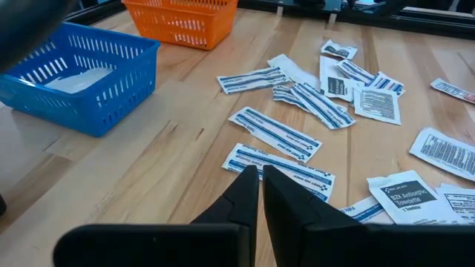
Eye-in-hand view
Which horizontal side of the robot's hand does the blue-striped white packet at pixel <286, 139> occupy in the photo?
Answer:
Right
If the gripper has to reach the thin white packet at pixel <413, 205>, which way should it move vertically in the image, up or down?
Answer:
Down
Is a 7 centimetres forward movement of the gripper going to undershoot the thin white packet at pixel <413, 205> with the fingertips? (yes/no)
Answer:
No
Are the gripper's fingertips right or left of the thin white packet at pixel <413, 205> from this viewpoint?
Answer:
Left
For the thin white packet at pixel <413, 205> to reach the blue-striped white packet at pixel <286, 139>, which vertical direction in the image does it need to move?
Answer:
Up
